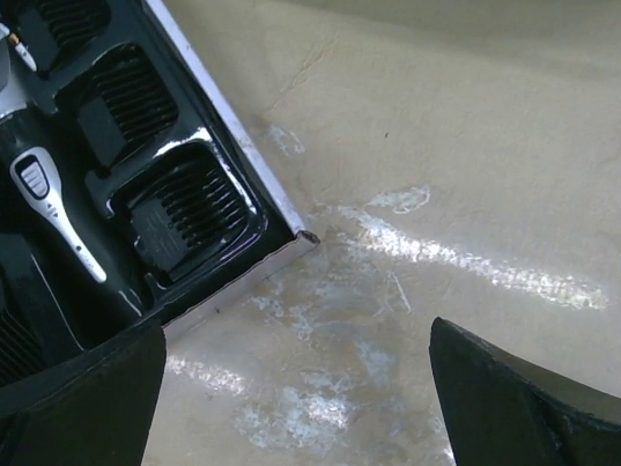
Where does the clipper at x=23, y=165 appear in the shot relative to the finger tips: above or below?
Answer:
above
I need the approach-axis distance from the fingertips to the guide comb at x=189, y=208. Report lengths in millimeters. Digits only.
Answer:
80
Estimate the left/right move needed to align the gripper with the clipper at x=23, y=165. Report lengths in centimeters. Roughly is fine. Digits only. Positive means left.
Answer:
14
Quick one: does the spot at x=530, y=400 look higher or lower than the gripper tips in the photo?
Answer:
lower
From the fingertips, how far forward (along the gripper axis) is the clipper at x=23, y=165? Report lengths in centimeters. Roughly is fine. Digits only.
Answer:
11
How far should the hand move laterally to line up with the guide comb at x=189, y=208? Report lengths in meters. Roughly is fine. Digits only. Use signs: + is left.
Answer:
0.05
